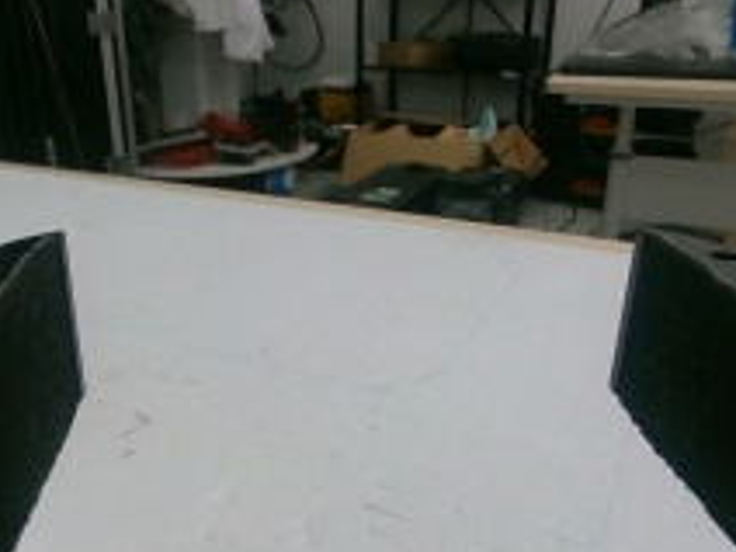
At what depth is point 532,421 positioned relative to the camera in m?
0.272

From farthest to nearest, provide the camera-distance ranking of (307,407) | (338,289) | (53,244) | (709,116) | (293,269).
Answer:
(709,116)
(293,269)
(338,289)
(307,407)
(53,244)

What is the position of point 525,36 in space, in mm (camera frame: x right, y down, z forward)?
(583, -896, 2960)

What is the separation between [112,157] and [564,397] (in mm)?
2656

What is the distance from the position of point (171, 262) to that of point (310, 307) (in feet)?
0.343

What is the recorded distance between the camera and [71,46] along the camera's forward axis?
241.8 centimetres

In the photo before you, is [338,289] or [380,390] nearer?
[380,390]

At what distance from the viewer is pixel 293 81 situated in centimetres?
366.9

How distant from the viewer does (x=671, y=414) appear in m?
0.105

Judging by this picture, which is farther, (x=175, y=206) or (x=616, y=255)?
(x=175, y=206)

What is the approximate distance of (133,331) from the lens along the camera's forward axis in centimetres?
33.3

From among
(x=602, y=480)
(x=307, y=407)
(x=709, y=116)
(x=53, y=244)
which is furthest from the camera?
(x=709, y=116)

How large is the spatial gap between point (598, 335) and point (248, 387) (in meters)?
0.155

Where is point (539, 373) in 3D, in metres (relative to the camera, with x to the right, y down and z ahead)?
(0.067, 0.039, 0.304)

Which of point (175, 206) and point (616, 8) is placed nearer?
point (175, 206)

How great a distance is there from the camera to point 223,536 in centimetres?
21.0

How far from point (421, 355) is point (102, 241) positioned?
0.233 metres

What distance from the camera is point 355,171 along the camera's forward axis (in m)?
2.750

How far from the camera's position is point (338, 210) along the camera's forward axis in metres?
0.510

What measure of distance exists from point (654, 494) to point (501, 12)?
3.207 meters

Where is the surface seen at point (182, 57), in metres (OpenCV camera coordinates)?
(-0.804, -0.941, 3.237)

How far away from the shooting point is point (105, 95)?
2.616m

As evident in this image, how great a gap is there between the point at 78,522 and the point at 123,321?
144mm
